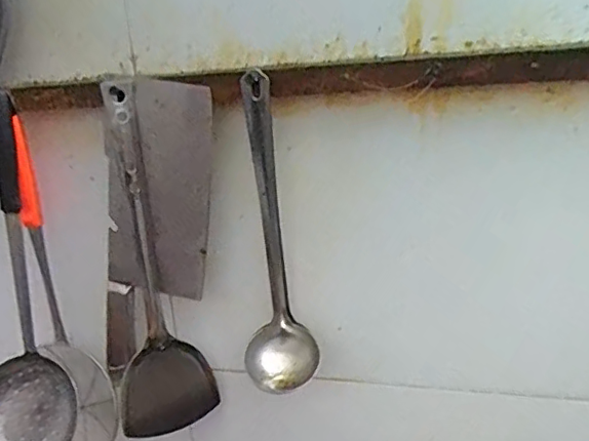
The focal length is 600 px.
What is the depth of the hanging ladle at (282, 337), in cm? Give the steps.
Opposite edges: (268, 77), (272, 393)
True size ≈ 27.7 cm
Size in the image = √((272 - 268)² + (393 - 77)²) = 316 px
Distance from the camera = focal length · true size / size in the image = 600 · 27.7 / 316 = 52.6 cm
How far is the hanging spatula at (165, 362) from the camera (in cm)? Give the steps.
Opposite edges: (128, 80), (147, 438)
True size ≈ 33.6 cm
Size in the image = √((147 - 128)² + (438 - 80)²) = 359 px
Distance from the camera = focal length · true size / size in the image = 600 · 33.6 / 359 = 56.2 cm
